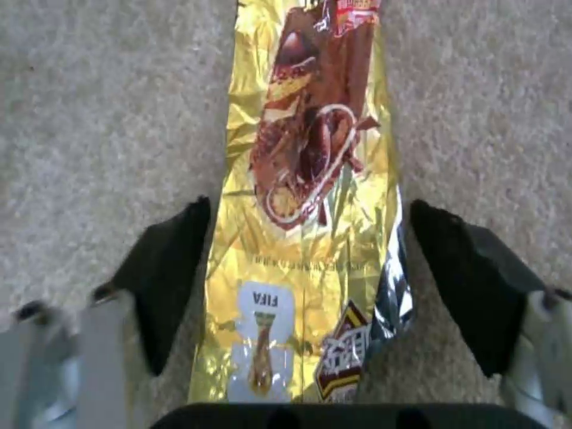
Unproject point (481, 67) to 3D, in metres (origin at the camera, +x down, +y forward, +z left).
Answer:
(-0.054, 0.140, -0.095)

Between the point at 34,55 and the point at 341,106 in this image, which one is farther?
the point at 34,55

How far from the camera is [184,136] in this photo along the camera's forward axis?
0.137 m

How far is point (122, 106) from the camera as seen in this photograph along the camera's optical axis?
14.3 centimetres

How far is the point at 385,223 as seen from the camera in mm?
109

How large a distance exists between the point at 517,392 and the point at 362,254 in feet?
0.169

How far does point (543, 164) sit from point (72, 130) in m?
0.220

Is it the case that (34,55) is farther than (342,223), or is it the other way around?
(34,55)

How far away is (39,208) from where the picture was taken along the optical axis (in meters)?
0.133

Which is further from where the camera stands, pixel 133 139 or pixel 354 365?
pixel 133 139

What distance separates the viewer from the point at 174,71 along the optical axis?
0.481ft

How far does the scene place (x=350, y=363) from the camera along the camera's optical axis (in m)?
0.102

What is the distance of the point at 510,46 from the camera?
0.466 feet

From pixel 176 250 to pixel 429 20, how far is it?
0.148 meters

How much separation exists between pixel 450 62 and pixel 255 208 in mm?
112

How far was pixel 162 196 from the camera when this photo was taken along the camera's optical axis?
0.132 m

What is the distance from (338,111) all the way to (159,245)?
0.077m

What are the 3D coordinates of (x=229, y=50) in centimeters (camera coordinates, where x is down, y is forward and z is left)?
(-6.4, 14.9, 3.0)

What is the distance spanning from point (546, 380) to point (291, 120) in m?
0.098

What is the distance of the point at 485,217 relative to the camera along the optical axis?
0.126m

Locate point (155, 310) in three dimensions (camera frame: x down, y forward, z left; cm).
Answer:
(2.1, 8.6, 3.9)
